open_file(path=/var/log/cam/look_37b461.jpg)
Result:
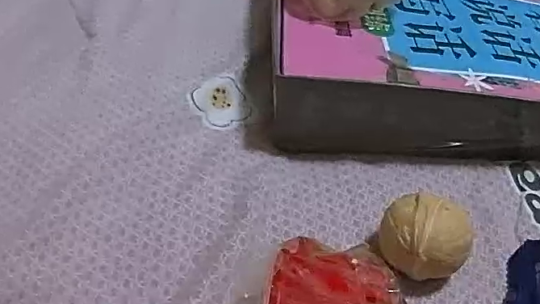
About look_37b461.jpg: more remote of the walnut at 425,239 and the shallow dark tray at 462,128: the shallow dark tray
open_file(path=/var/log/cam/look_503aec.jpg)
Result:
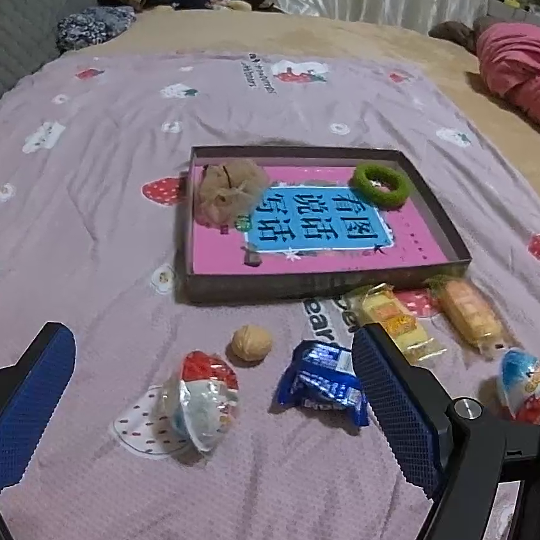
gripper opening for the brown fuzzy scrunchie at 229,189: 6.9cm
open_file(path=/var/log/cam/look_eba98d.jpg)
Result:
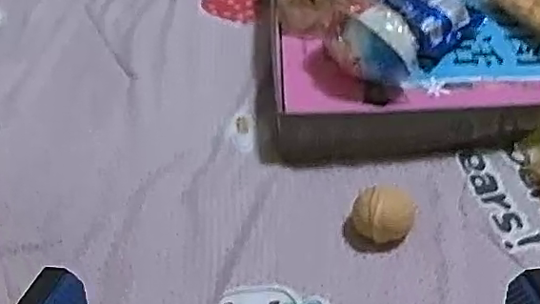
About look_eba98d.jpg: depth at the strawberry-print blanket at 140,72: 40.8cm
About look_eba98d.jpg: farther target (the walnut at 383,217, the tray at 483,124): the tray
